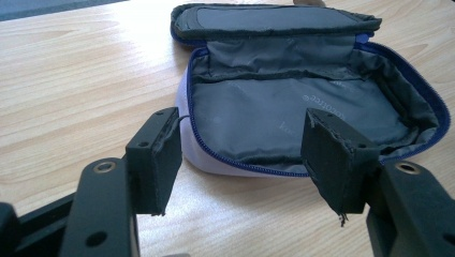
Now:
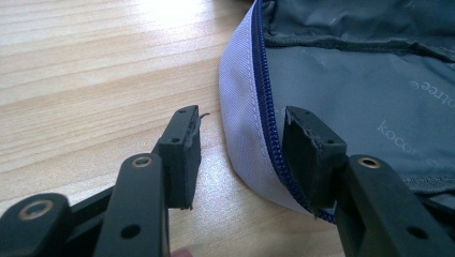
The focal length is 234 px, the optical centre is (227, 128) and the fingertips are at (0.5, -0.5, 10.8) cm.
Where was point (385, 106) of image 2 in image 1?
[287, 113]
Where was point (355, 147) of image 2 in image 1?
[265, 141]
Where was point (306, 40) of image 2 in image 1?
[231, 76]
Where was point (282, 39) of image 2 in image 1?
[216, 77]
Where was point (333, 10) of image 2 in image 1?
[247, 56]
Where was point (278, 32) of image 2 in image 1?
[215, 73]
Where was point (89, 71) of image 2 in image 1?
[92, 109]
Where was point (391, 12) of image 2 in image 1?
[286, 53]
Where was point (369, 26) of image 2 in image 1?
[275, 63]
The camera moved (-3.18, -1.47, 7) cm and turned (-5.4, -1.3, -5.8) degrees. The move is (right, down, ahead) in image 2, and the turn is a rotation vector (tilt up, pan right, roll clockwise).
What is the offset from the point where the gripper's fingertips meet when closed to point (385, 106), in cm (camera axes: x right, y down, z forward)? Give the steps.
In image 1: (287, 113)
Lens distortion: small
Corrected for the turn = (287, 113) rotated by (5.4, 1.3, 5.8) degrees = (296, 97)
Disparity in x = 296 - 385 = -89 px
Pixels from centre = 296 - 227 = 69 px
Depth = (focal length * move right - pixels from centre * move ahead) / disparity = (234 * (-3.18) - 69 * 7) / (-89) = (-744.12 - 483) / (-89) = -1227.12 / (-89) = 13.8 cm
Right of the camera = (x - centre x) * depth / focal length = (385 - 227) * 13.8 / 234 = 9.3 cm
Down from the camera = (y - centre y) * depth / focal length = (106 - 128) * 13.8 / 234 = -1.3 cm
From the fingertips = (right, down, depth) - fingertips = (9.3, -1.3, 13.8) - (0.5, -0.5, 10.8) = (8.8, -0.8, 3.0) cm
Between the fingers? no
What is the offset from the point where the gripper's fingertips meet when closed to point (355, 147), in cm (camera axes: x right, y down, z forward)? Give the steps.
In image 1: (265, 141)
Lens distortion: small
Corrected for the turn = (265, 141) rotated by (5.4, 1.3, 5.8) degrees = (270, 123)
Disparity in x = 270 - 355 = -85 px
Pixels from centre = 270 - 227 = 43 px
Depth = (focal length * move right - pixels from centre * move ahead) / disparity = (234 * (-3.18) - 43 * 7) / (-85) = (-744.12 - 301) / (-85) = -1045.12 / (-85) = 12.3 cm
Right of the camera = (x - centre x) * depth / focal length = (355 - 227) * 12.3 / 234 = 6.7 cm
Down from the camera = (y - centre y) * depth / focal length = (147 - 128) * 12.3 / 234 = 1.0 cm
From the fingertips = (right, down, depth) - fingertips = (6.7, 1.0, 12.3) - (0.5, -0.5, 10.8) = (6.2, 1.5, 1.5) cm
Between the fingers? no
